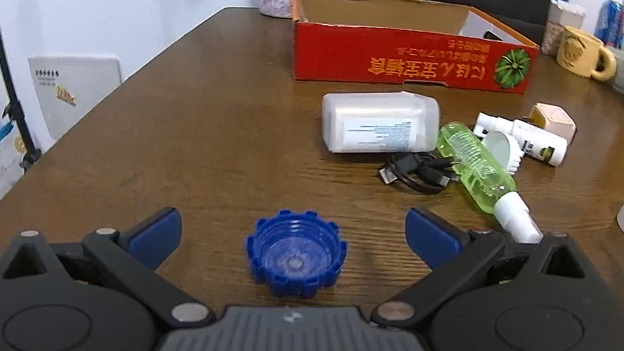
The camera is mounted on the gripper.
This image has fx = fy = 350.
Q1. the blue ridged cap @ x=295, y=252 how wide
(Unit: cm)
A1. 5.2

Q2. Depth check: which is nearer the camera, the cardboard box @ x=347, y=37 or the blue ridged cap @ x=295, y=252?
A2. blue ridged cap

